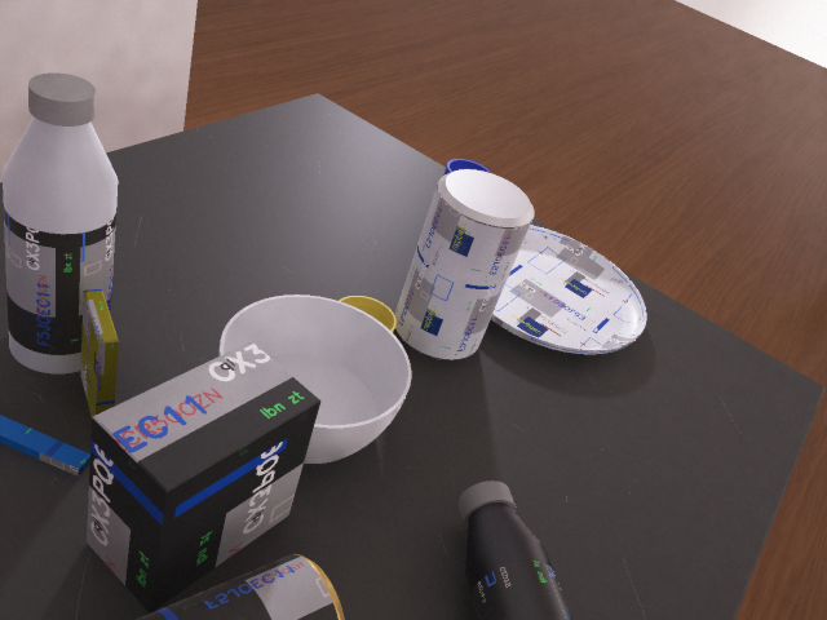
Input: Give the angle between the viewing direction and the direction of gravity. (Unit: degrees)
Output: 54
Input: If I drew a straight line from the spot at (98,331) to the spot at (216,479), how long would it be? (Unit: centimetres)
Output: 11.8
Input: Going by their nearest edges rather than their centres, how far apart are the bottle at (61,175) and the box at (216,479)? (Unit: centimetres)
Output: 10.2
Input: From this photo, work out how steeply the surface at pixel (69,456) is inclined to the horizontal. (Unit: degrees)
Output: 1
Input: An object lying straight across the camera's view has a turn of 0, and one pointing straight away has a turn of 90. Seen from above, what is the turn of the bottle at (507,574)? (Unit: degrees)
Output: 78
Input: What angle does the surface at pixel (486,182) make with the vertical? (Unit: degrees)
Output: 90
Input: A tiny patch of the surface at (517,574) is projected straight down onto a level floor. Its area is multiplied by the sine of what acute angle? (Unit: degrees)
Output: 70
